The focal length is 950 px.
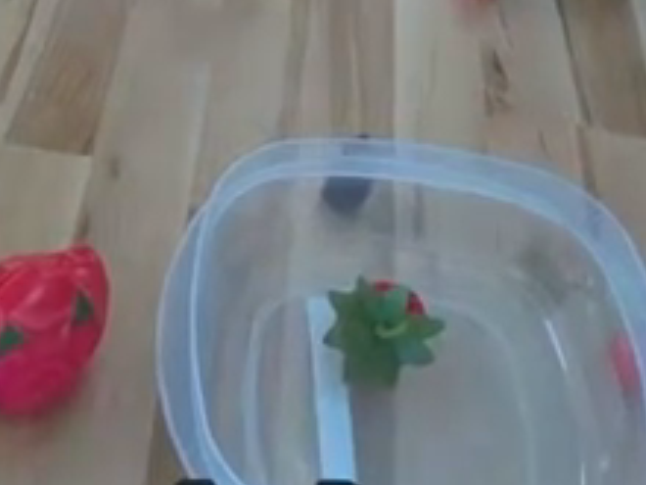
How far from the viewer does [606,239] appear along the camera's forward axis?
42.9 centimetres

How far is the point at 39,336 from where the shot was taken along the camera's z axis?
293 millimetres

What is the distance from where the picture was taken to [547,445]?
1.172ft

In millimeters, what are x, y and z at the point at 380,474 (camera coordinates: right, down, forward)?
(20, 82, 334)

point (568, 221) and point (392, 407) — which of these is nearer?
point (392, 407)

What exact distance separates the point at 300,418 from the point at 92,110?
17.1 cm

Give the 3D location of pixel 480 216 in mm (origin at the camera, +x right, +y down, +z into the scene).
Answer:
(62, -9, 404)

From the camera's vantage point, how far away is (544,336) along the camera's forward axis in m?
0.390

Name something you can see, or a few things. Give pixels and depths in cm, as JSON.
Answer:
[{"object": "red dragon fruit", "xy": [22, 330], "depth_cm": 29.0}, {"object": "small strawberry", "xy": [377, 330], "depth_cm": 36.7}]

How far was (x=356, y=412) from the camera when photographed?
0.348 meters

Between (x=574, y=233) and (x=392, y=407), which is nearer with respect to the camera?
(x=392, y=407)

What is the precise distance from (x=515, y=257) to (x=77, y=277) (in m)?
0.192

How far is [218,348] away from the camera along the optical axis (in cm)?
35.3

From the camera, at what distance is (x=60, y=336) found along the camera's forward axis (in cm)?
29.8

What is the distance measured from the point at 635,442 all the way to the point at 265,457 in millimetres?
141

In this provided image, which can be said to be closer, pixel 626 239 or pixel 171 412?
pixel 171 412

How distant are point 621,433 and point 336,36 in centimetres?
23.3

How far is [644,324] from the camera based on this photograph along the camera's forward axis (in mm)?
402
